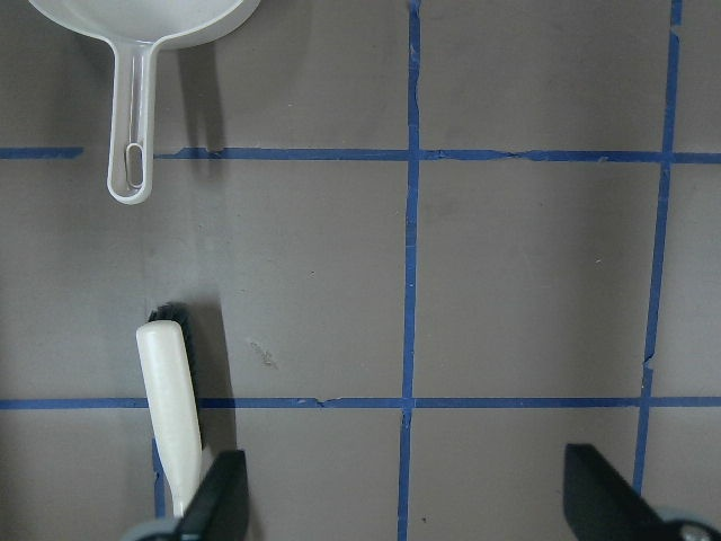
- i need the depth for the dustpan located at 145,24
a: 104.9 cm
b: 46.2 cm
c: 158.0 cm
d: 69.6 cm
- b: 46.2 cm
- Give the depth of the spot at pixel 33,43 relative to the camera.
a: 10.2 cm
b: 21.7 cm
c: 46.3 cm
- c: 46.3 cm
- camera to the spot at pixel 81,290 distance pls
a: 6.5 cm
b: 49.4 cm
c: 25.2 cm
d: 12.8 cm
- b: 49.4 cm
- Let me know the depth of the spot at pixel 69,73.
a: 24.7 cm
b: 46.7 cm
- b: 46.7 cm
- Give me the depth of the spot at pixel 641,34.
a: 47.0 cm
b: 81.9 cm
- a: 47.0 cm
